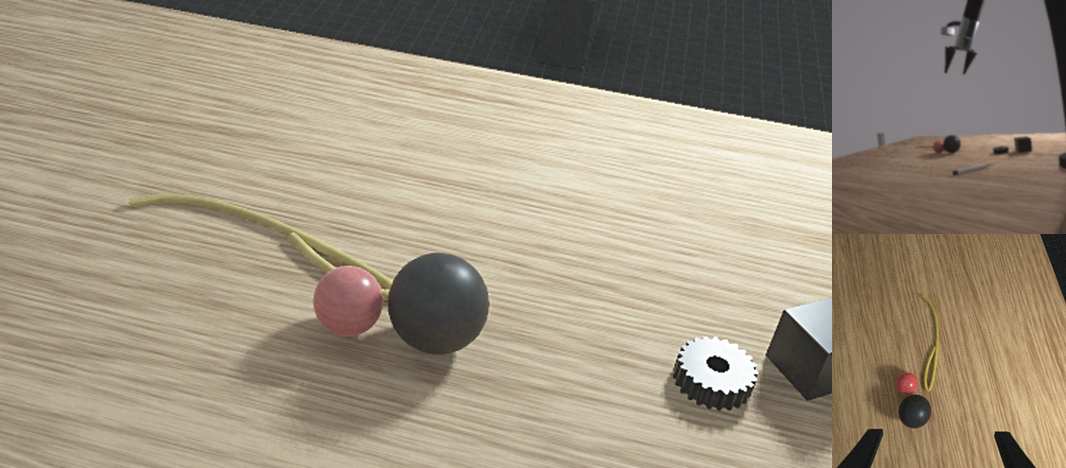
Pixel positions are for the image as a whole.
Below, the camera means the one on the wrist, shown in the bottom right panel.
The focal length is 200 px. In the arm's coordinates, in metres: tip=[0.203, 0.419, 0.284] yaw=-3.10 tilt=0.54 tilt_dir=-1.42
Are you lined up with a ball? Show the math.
Ball: pixel (914, 411)
Spot straight below the gripper: (948, 404)
Gap right in the image ≈ -0.051 m
Gap up in the image ≈ -0.008 m
Image right, in the arm's axes = (cos(yaw), sin(yaw)) = (cos(-3.10), sin(-3.10)) = (-0.999, -0.042)
Image up, in the arm's axes = (-sin(yaw), cos(yaw)) = (0.042, -0.999)
Move = gap right * image right + gap up * image up = -0.051 * (-0.999, -0.042) + (-0.008) * (0.042, -0.999) = (0.051, 0.010) m
Goal = tip + move = (0.203, 0.419) + (0.051, 0.010) = (0.254, 0.429) m
Distance to move = sqrt(0.051^2 + 0.010^2) = 0.052 m
Lined up (within 0.02 m)? 0.052 >= 0.02, so no
